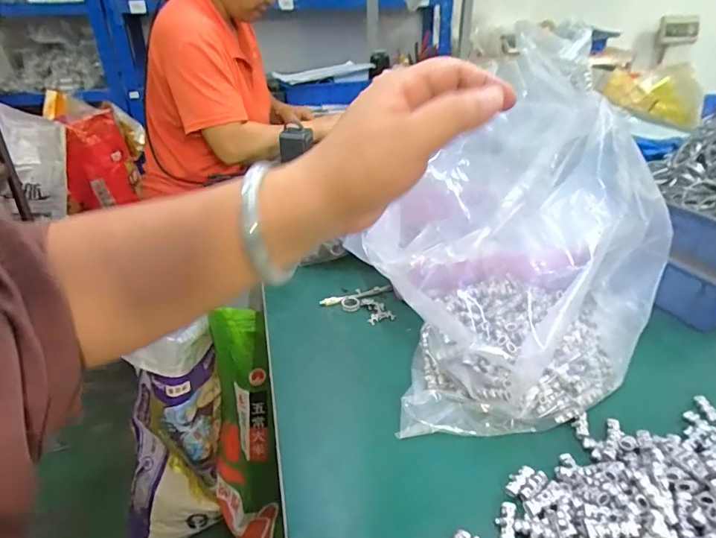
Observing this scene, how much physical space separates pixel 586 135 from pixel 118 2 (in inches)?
76.84

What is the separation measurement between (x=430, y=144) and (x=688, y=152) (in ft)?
2.907

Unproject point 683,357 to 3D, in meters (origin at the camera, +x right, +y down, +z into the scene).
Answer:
(0.357, 0.097, 0.511)

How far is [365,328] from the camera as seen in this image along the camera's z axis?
0.559 meters

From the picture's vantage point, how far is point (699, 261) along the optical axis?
2.262 ft

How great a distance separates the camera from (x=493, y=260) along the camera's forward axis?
0.575 meters

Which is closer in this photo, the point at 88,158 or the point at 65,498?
the point at 65,498

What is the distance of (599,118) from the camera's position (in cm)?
43.4

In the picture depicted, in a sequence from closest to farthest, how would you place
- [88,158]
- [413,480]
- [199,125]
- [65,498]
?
1. [413,480]
2. [199,125]
3. [65,498]
4. [88,158]

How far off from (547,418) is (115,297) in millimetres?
367

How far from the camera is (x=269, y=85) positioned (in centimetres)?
144.0

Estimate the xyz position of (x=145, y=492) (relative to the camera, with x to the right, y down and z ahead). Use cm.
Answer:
(-44.8, 47.1, 98.4)

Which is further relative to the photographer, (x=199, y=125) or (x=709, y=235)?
(x=199, y=125)

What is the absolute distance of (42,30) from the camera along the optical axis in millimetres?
2008

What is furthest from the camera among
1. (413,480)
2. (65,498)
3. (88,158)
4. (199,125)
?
(88,158)

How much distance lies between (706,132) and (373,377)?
33.46 inches

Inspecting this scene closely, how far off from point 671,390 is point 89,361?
20.60 inches

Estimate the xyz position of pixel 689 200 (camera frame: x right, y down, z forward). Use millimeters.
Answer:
(576, -118, 811)

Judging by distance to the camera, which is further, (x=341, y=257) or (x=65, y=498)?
(x=65, y=498)

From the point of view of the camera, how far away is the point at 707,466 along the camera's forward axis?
345mm

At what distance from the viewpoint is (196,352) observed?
0.811m

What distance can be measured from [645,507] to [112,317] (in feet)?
1.226

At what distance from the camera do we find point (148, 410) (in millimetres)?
909
